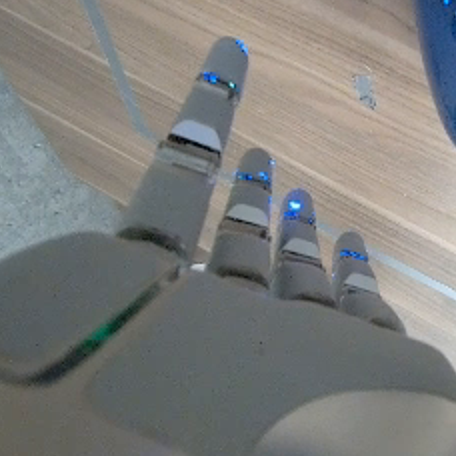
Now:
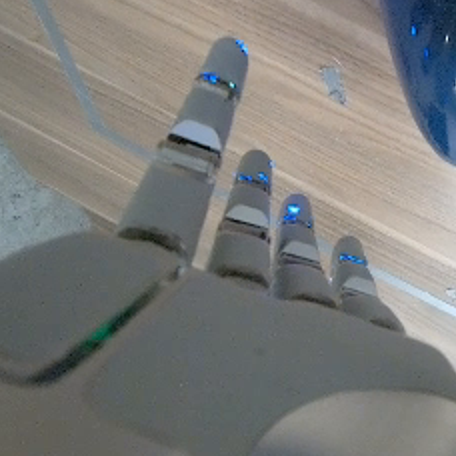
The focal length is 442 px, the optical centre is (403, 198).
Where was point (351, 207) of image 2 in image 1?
[376, 203]
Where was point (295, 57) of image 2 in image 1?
[329, 65]
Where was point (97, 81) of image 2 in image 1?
[142, 85]
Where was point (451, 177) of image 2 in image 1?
out of view
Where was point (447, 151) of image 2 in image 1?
out of view
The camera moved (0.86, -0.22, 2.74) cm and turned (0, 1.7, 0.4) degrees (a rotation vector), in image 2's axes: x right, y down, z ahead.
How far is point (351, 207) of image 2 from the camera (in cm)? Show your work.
Match in image 1: (376, 203)
Lens distortion: small
Corrected for the turn = (376, 203) rotated by (0, -1.7, -0.4) degrees = (363, 203)
Disparity in x = 363 − 351 = 12 px
Pixels from centre = 363 − 403 = -40 px
Depth = (focal length × move right − pixels from centre × move ahead) ÷ disparity = (442 × 0.86 − (-40) × 2.74) ÷ 12 = (380.12 − (-109.6)) ÷ 12 = 489.72 ÷ 12 = 40.8 cm
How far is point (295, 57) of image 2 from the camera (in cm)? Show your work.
Match in image 1: (329, 65)
Lens distortion: small, but non-square pixels can throw off triangulation
Depth ≈ 29.9 cm
